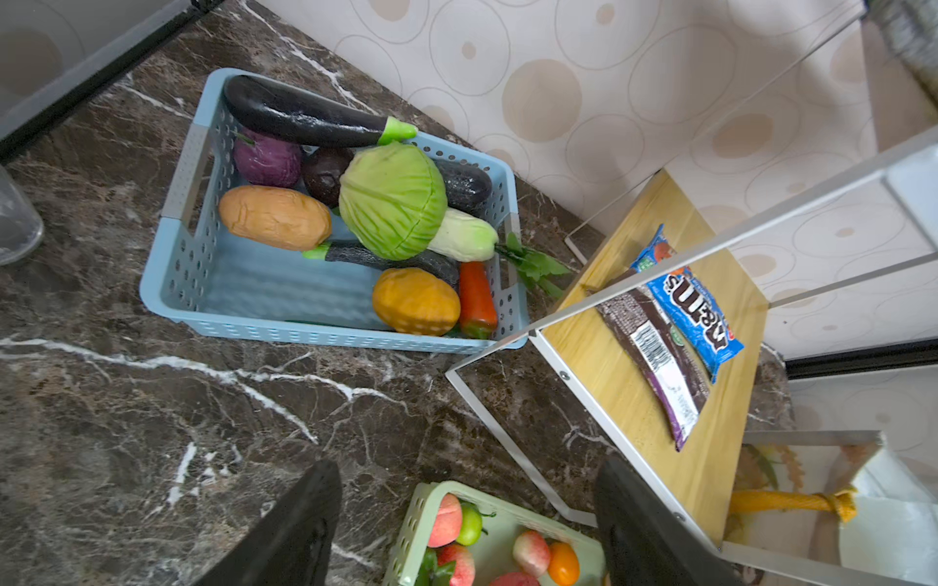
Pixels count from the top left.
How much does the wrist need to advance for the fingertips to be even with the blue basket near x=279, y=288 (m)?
0.223 meters
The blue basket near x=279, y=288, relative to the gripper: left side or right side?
Left
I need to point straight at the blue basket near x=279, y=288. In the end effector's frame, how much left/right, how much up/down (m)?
Left 0.174 meters, down 0.049 meters
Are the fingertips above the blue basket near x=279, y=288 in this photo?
No
